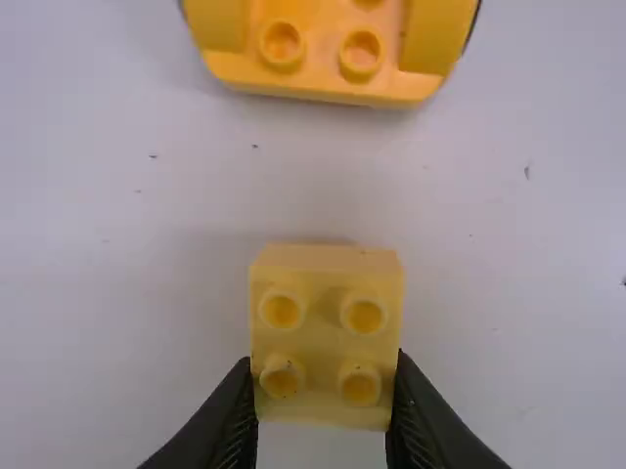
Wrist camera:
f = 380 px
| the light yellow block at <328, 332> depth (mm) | 81 |
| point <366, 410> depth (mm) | 84 |
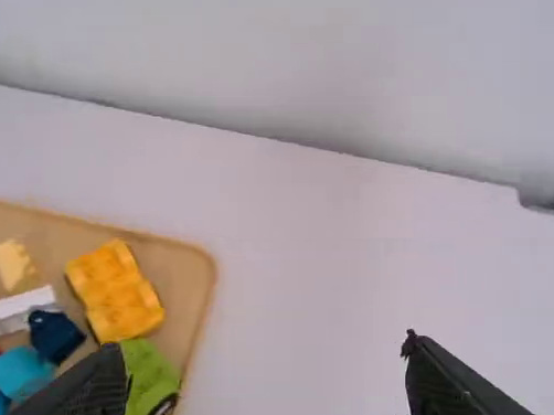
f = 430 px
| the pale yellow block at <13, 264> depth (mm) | 364 |
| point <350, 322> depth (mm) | 399 |
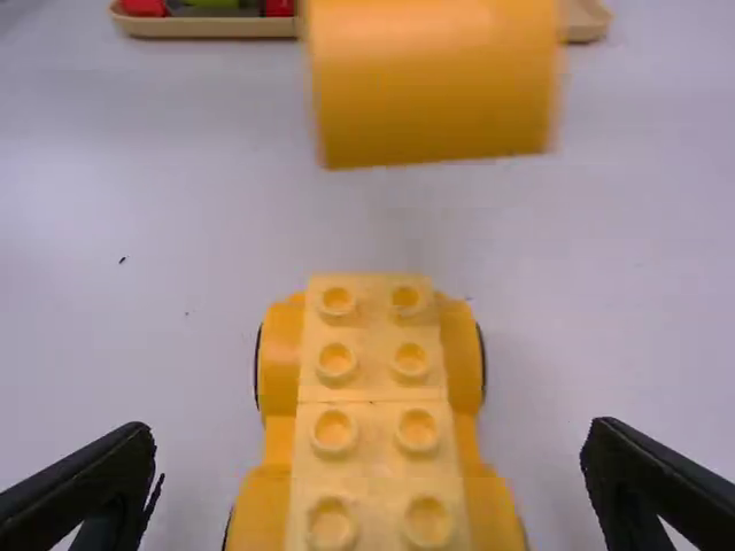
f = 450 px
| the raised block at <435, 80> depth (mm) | 60 |
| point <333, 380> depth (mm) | 95 |
